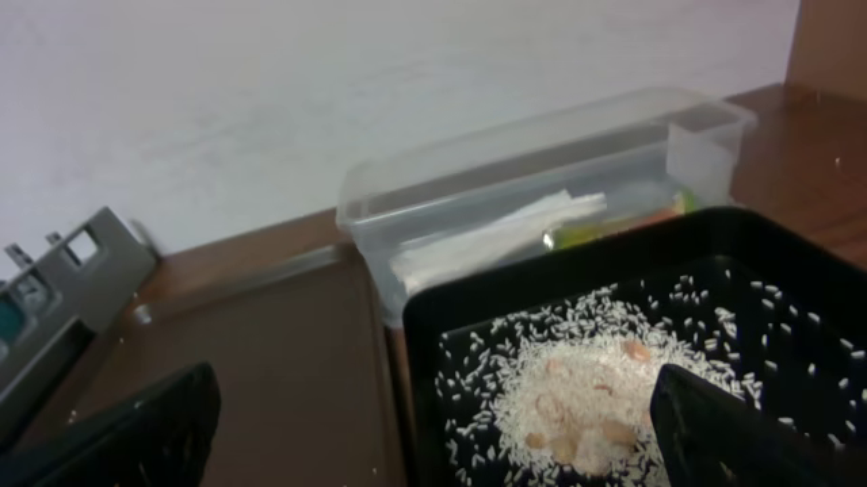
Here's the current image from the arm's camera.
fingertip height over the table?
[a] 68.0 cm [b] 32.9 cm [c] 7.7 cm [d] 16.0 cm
d
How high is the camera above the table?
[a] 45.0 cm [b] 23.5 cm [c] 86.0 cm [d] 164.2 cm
b
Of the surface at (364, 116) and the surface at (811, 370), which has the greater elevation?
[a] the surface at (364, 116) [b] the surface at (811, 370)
a
